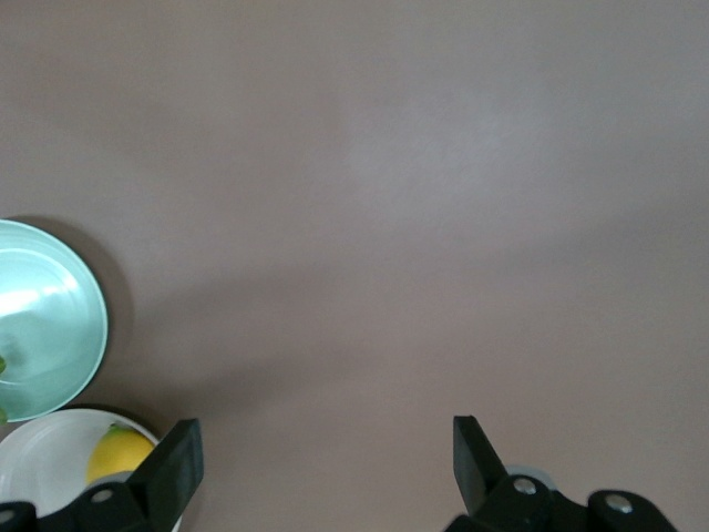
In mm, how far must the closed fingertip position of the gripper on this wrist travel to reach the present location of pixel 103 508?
81

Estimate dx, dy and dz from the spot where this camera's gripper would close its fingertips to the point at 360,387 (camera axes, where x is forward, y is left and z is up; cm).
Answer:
(28.9, -1.4, -6.6)

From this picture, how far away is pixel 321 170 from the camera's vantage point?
1.396ft

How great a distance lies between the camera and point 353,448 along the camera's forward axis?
460mm

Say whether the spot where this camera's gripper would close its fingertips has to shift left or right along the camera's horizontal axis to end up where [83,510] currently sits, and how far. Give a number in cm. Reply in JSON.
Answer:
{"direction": "left", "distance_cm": 5.2}

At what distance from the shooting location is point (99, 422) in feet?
1.409

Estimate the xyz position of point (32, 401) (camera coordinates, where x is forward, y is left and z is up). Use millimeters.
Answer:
(419, 321, -132)

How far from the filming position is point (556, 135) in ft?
1.419

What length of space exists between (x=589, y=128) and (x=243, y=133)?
34.9cm

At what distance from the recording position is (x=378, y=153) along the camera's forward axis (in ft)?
1.398

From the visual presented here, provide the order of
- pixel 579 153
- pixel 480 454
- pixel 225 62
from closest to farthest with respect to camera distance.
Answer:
1. pixel 480 454
2. pixel 225 62
3. pixel 579 153

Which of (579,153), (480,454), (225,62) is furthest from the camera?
(579,153)

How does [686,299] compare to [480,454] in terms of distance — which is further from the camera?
[686,299]

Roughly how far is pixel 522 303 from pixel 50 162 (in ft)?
1.619

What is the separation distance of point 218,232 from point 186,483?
322mm

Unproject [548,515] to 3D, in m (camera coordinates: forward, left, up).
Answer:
(0.097, -0.044, -0.056)

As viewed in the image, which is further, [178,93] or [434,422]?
[434,422]

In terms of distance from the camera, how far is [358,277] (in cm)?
43.9

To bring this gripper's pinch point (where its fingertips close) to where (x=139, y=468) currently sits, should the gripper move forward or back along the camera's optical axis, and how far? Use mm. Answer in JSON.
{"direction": "back", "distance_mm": 48}

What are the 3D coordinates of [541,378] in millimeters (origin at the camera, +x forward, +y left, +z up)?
(462, -199, -120)

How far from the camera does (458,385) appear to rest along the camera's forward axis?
1.502 ft

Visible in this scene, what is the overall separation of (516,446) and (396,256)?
0.250 metres

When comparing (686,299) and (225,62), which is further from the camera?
(686,299)

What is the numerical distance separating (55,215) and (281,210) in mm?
222

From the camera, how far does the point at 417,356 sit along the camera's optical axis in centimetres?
45.2

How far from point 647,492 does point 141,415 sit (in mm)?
566

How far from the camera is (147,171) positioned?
1.369 ft
